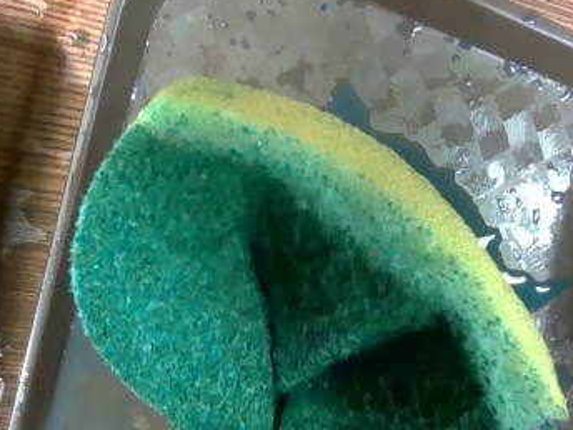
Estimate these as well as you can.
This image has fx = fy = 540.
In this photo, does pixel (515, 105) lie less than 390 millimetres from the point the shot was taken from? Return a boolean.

true

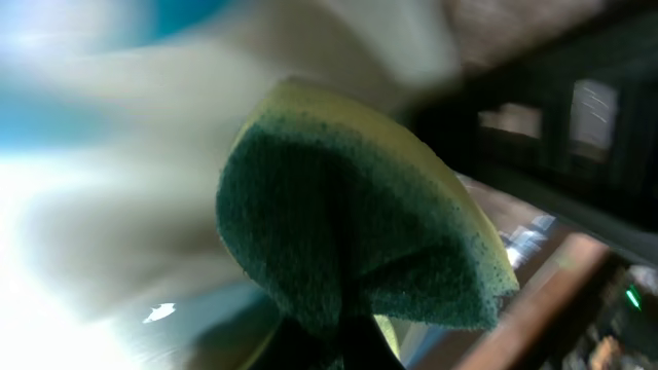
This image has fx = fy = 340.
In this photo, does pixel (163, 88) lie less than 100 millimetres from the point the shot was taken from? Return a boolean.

true

